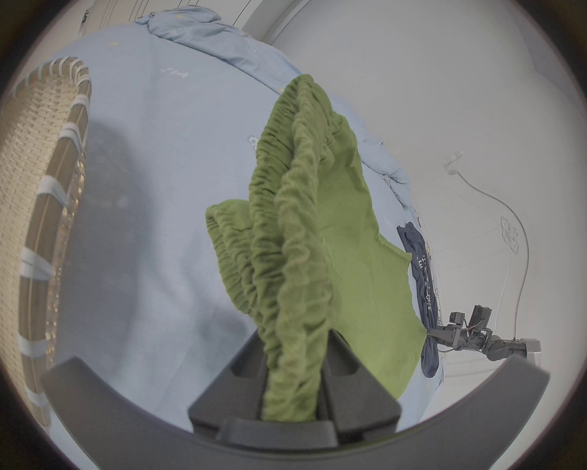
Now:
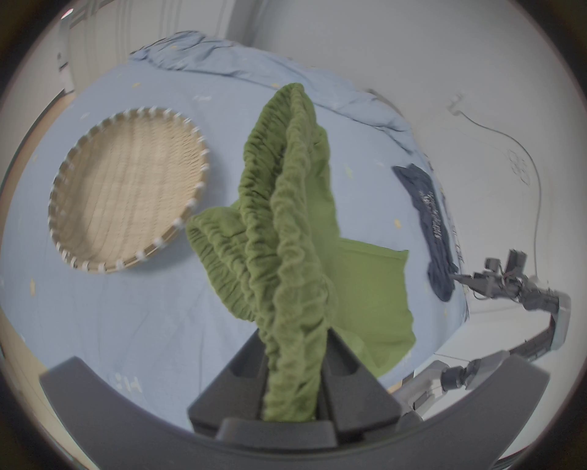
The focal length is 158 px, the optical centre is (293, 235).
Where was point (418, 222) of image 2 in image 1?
[416, 295]
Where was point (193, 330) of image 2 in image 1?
out of view
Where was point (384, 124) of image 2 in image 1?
[388, 173]
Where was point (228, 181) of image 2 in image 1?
[145, 254]
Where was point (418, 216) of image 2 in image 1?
[415, 287]
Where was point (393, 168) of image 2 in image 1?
[398, 229]
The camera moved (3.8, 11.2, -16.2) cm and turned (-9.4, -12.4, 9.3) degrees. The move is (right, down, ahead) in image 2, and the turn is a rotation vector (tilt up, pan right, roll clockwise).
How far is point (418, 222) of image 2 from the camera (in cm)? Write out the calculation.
Same point in image 1: (416, 295)
Lens distortion: too large to triangulate
Depth ≈ 51.6 cm
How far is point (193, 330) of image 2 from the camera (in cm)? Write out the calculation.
Same point in image 1: out of view, so can't triangulate
Depth ≈ 18.1 cm
